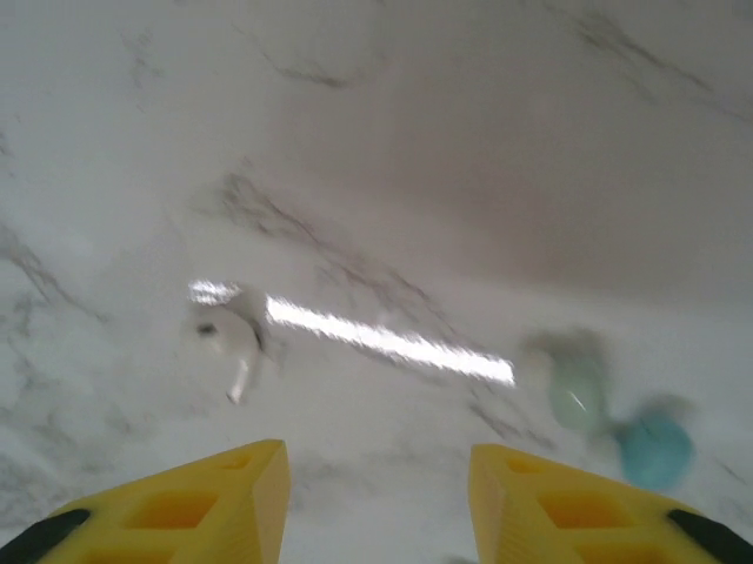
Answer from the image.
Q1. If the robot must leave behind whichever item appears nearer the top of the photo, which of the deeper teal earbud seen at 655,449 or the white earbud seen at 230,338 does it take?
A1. the deeper teal earbud

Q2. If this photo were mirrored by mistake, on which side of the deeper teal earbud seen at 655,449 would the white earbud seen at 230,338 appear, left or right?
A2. right

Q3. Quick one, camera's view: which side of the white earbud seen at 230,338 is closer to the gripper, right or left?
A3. right

